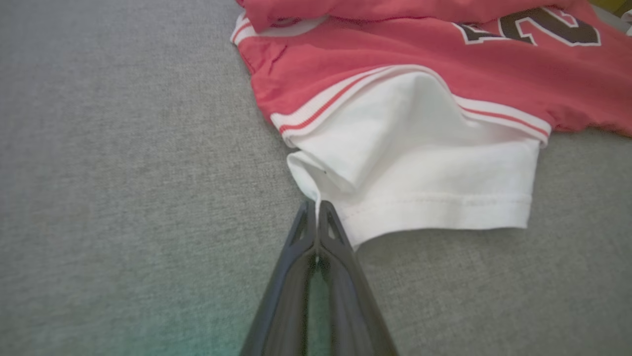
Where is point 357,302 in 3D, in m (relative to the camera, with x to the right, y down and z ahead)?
(0.011, 0.029, 0.061)

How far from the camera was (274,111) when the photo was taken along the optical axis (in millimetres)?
113

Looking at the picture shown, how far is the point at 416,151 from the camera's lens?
11.4 cm

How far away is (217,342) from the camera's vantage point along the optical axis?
0.079 metres

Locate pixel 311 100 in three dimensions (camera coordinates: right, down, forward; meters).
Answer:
(-0.002, -0.042, 0.115)

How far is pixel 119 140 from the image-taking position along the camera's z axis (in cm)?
10.4

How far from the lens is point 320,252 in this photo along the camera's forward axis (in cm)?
7.8

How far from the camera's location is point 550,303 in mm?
103

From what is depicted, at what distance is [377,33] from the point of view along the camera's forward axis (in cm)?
15.1

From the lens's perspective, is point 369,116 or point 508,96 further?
point 508,96

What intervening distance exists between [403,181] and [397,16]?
0.399 ft

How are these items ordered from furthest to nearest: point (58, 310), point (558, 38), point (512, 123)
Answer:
1. point (558, 38)
2. point (512, 123)
3. point (58, 310)

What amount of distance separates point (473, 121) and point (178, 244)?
0.478ft

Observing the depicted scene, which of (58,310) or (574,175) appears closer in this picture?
(58,310)

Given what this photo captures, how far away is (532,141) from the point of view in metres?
0.119

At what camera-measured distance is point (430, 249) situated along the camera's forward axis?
10.4cm

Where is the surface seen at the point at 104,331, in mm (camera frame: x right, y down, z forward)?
(-69, 47, 75)

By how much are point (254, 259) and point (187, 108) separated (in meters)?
0.081

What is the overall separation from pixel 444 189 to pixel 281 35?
0.118 meters

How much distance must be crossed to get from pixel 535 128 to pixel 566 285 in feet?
0.258

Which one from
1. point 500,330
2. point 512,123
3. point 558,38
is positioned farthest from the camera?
point 558,38

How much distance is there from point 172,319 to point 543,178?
0.192 meters

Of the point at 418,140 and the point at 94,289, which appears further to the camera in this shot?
the point at 418,140
